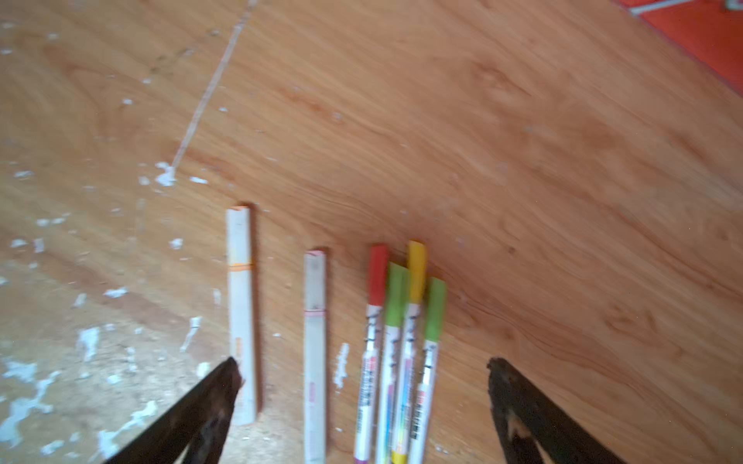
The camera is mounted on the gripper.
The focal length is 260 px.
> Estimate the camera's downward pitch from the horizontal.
77°
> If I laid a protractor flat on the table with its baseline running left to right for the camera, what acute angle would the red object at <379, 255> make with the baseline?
89°
